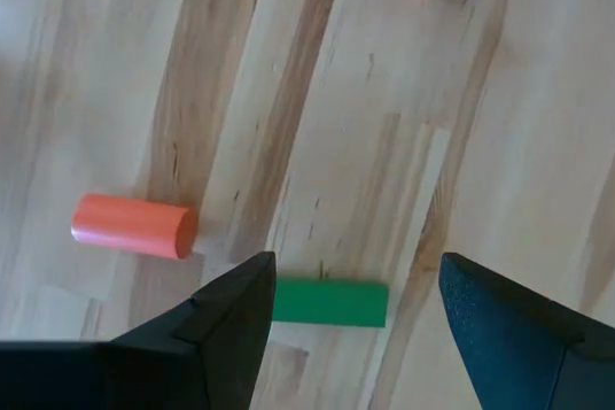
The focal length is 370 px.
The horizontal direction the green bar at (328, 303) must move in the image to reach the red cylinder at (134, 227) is left.
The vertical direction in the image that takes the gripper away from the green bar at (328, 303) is up.
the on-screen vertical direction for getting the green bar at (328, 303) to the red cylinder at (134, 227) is up
